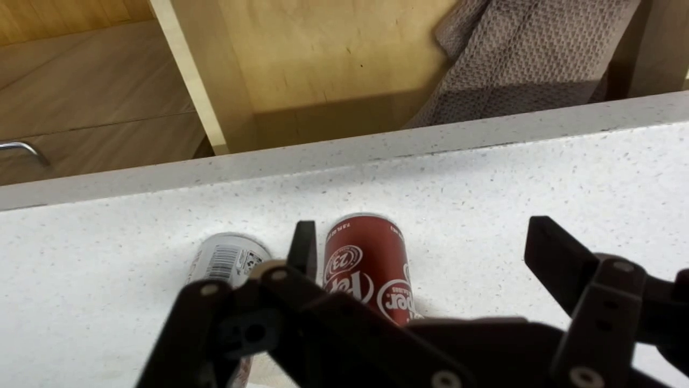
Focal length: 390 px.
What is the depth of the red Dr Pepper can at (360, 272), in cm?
24.5
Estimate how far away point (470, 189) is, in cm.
25.5
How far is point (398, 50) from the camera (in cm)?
35.2
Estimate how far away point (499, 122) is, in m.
0.26
